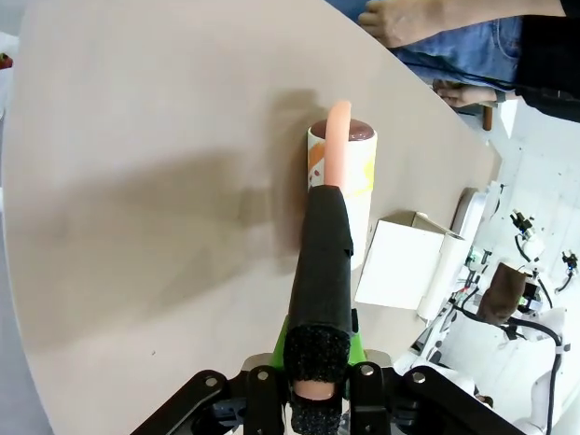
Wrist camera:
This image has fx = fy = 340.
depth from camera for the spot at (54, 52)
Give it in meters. 0.094 m.
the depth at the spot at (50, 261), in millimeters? 121 mm.
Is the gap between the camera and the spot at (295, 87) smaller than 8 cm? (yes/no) No.
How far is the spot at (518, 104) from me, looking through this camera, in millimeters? 2987 mm.
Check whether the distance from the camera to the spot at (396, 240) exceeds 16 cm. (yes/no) Yes.
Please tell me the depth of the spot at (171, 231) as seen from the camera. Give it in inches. 6.6 in.
